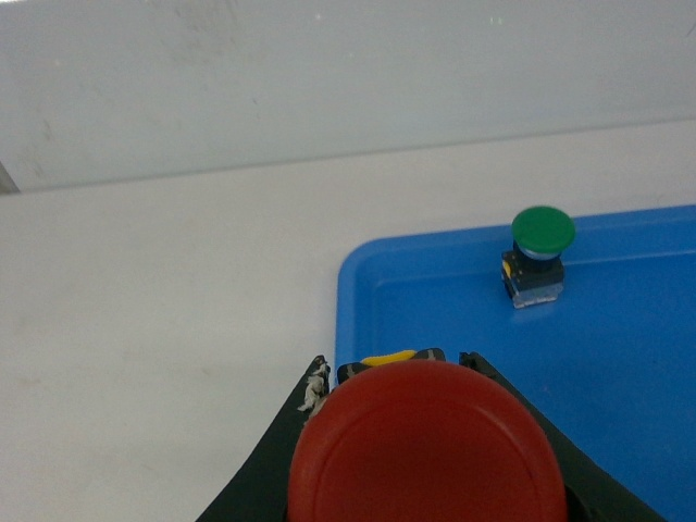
Query: If you set aside whichever of the red button seen at (419, 440) and the green button seen at (542, 228) is farther from the camera, is the green button seen at (542, 228) what remains?
Result: No.
Query: To bring the green button seen at (542, 228) horizontally closer to the red button seen at (419, 440), is moving it leftward in the image the wrong way?
Result: No.
Query: If something moved straight from the lens to each object at the same pace, which trip, to the red button seen at (419, 440) or the green button seen at (542, 228), would be slower?
Result: The green button.
Query: Assuming the lens faces south, is the green button seen at (542, 228) west or east of the red button seen at (419, 440)?
Result: West.
